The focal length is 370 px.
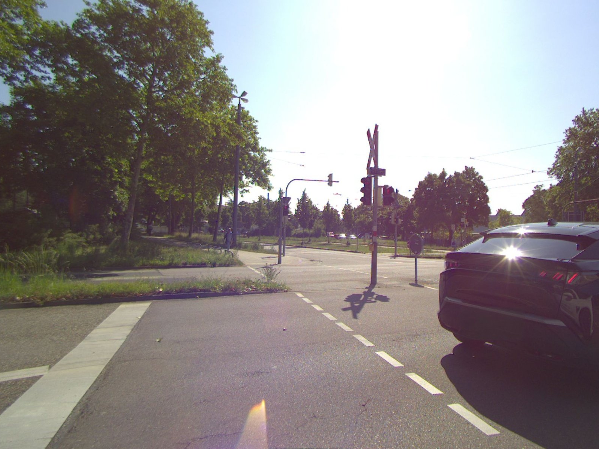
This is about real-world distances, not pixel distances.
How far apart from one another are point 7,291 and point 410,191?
61.6m

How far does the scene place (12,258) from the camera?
1321 centimetres

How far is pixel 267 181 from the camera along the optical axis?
36.7 m

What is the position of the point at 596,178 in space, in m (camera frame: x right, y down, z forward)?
(34.36, -5.10, 41.77)

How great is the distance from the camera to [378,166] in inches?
424

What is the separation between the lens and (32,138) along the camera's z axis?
22.2 m

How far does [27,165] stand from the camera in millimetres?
22612

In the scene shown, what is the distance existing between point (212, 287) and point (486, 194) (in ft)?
202

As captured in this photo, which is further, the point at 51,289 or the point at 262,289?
the point at 262,289

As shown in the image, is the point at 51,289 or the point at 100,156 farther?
the point at 100,156

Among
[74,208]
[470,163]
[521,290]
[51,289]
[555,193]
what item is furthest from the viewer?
[470,163]

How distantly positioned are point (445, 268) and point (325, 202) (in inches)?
2175

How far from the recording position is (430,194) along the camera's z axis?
6446cm

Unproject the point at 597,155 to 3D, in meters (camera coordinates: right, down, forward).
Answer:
(36.47, -8.11, 44.15)

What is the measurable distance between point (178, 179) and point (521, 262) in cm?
3316

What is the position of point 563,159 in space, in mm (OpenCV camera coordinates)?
(33763, -8023, 46344)

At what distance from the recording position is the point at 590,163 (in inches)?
1783

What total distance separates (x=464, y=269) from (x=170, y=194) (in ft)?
175

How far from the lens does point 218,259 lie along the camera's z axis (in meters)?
16.6

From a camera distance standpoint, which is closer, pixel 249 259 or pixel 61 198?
pixel 249 259

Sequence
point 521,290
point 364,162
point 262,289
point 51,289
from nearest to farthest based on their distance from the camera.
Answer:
point 521,290 < point 51,289 < point 262,289 < point 364,162

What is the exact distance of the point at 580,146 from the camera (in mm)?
45152

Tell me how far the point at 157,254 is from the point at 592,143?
5278 centimetres
